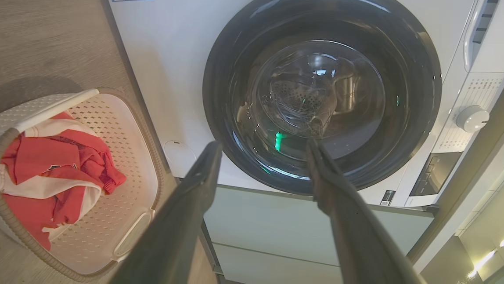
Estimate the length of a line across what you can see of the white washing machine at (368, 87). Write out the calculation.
Actual size ≈ 79.1 cm
Endpoints: (139, 87), (502, 87)
Apparent size = 502 - 139 = 363 px
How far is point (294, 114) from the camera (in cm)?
52.9
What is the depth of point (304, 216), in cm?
72.6
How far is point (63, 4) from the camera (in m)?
0.39
